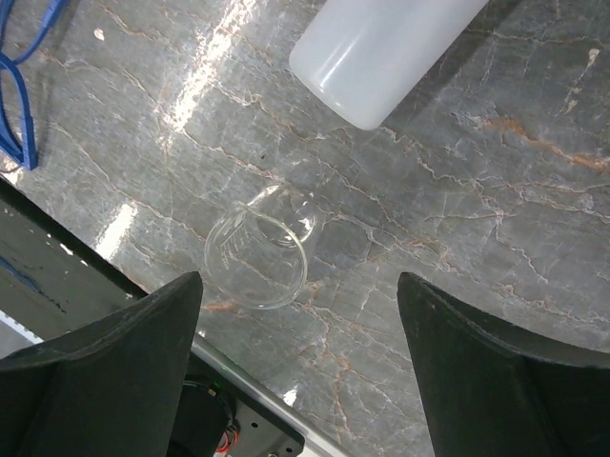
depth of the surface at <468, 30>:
198 mm
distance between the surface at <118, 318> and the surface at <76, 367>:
30 mm
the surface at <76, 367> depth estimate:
67 mm
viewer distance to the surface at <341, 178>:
243 mm
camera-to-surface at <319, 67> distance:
174 mm
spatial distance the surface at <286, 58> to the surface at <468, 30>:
102 mm
